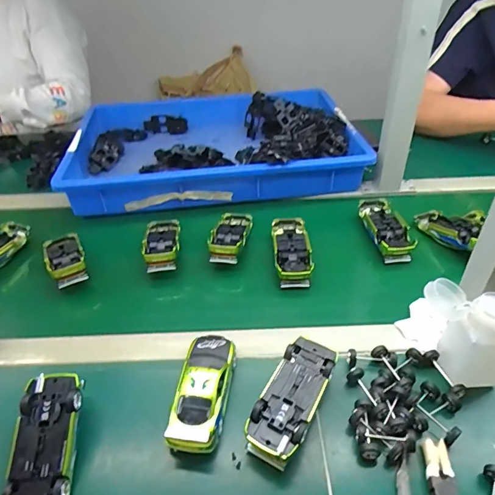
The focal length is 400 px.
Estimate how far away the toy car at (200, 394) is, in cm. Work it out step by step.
Endpoints: (218, 335), (187, 453)
True size ≈ 13.1 cm
Size in pixels = √((218 − 187)² + (453 − 335)²) = 122 px
Distance = focal length × true size ÷ size in pixels = 400 × 13.1 ÷ 122 = 43.0 cm
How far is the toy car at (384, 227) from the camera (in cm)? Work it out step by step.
Endpoints: (371, 199), (406, 262)
True size ≈ 11.5 cm
Size in pixels = √((406 − 371)² + (262 − 199)²) = 72 px
Distance = focal length × true size ÷ size in pixels = 400 × 11.5 ÷ 72 = 63.9 cm
